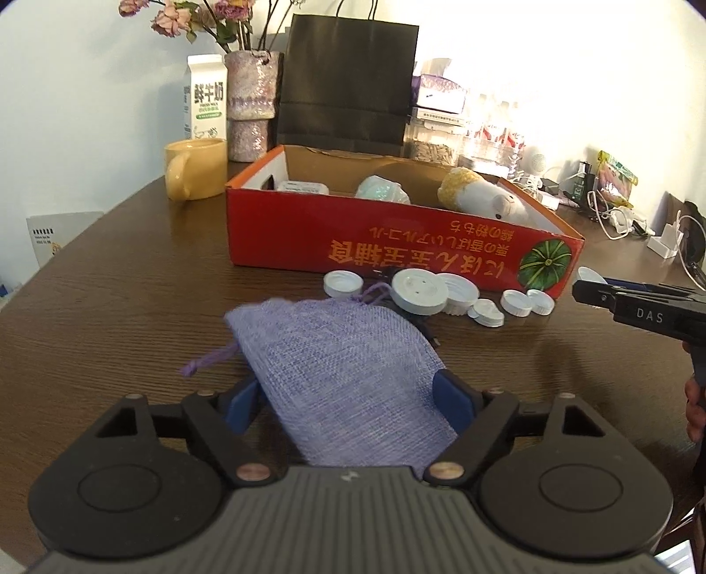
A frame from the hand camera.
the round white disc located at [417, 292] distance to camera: 8.6 inches.
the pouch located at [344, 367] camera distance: 5.9 inches.
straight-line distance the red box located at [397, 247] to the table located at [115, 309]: 9.1 inches.
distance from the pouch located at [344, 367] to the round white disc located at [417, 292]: 3.6 inches.
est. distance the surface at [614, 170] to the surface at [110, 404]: 45.6 inches.
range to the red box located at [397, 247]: 10.3 inches.
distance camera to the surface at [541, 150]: 26.2 inches.
